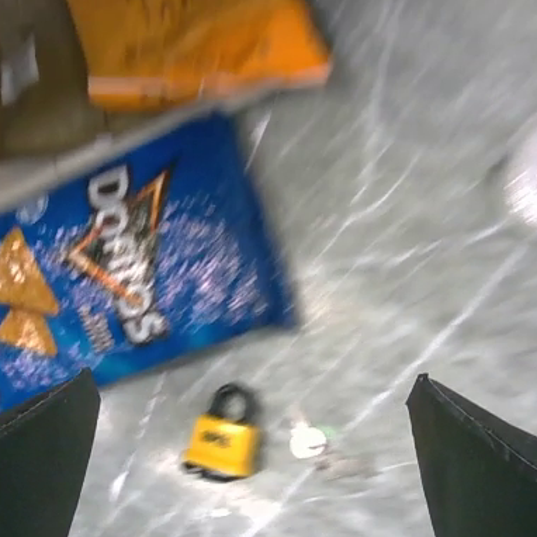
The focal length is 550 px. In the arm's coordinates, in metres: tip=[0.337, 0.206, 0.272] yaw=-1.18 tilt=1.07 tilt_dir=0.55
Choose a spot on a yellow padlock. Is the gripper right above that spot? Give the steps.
Yellow padlock: at (224, 450)
Spot straight below the gripper: (362, 407)
Offset right in the picture ≈ -0.094 m
Offset up in the picture ≈ -0.031 m
Picture right, in the arm's axes = (cos(yaw), sin(yaw)) = (cos(-1.18), sin(-1.18)) = (0.381, -0.925)
Picture up, in the arm's axes = (-sin(yaw), cos(yaw)) = (0.925, 0.381)
Move = offset right × picture right + offset up × picture up = -0.094 × (0.381, -0.925) + (-0.031) × (0.925, 0.381) = (-0.064, 0.075) m
Target = tip + move = (0.337, 0.206) + (-0.064, 0.075) = (0.273, 0.281) m
Distance to move = √((-0.064)² + 0.075²) = 0.099 m
Lined up (within 0.02 m)? 0.099 ≥ 0.02, so no
